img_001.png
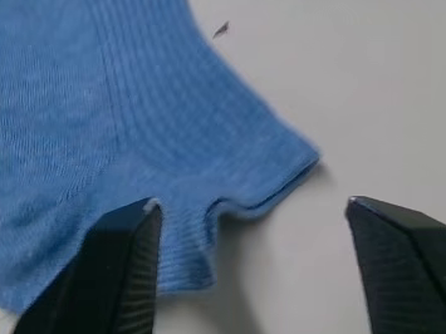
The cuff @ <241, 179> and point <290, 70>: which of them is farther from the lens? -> Point <290, 70>
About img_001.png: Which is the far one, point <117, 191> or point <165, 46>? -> Point <165, 46>
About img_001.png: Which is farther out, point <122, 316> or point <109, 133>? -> Point <109, 133>
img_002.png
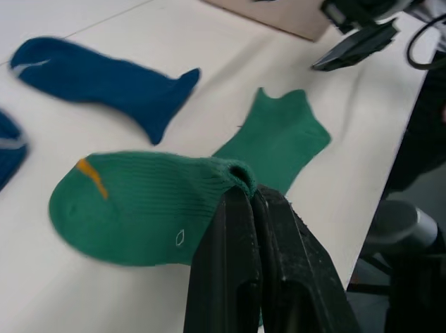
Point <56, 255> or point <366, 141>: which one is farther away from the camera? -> Point <366, 141>
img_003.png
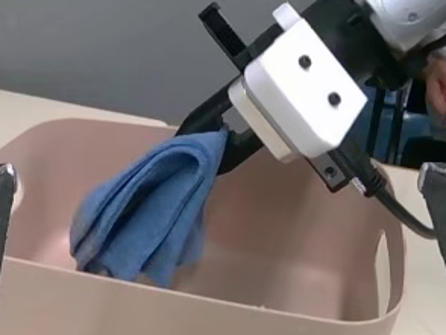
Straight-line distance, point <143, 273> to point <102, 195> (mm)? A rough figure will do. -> 50 mm
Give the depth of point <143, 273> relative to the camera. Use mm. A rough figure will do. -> 326 mm
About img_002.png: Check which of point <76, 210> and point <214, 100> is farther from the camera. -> Point <214, 100>
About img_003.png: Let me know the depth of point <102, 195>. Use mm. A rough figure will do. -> 306 mm
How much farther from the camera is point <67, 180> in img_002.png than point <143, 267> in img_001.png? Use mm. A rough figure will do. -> 125 mm
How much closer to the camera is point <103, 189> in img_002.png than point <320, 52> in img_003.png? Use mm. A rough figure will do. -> 45 mm
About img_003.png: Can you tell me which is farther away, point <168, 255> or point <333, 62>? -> Point <168, 255>
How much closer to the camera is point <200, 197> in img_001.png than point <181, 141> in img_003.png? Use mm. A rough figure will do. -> 153 mm
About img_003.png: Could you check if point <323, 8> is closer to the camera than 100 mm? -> Nope
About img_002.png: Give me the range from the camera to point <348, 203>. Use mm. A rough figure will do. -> 276 mm
